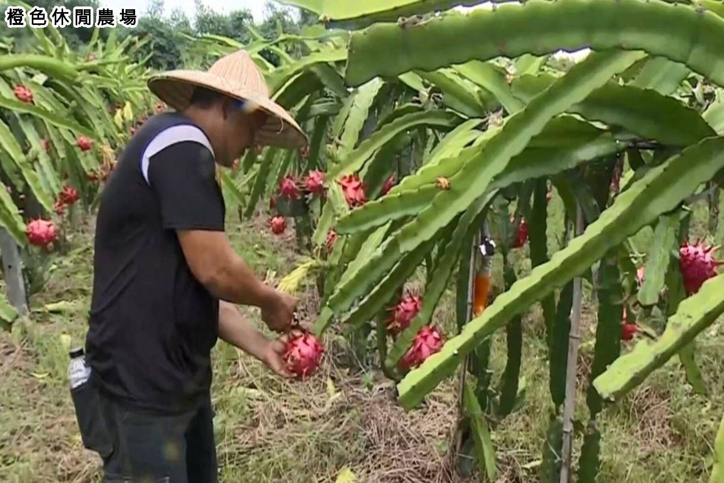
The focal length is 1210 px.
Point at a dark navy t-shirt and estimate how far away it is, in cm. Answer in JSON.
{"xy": [155, 269], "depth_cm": 293.5}
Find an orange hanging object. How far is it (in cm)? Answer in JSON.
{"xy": [481, 292], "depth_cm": 332.5}
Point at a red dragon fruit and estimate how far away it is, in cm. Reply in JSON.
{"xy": [697, 265], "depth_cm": 254.5}
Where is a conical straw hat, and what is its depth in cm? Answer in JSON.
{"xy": [237, 87], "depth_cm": 296.1}
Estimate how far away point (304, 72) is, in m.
3.83
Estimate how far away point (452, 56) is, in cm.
204.8
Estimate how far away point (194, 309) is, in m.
2.99
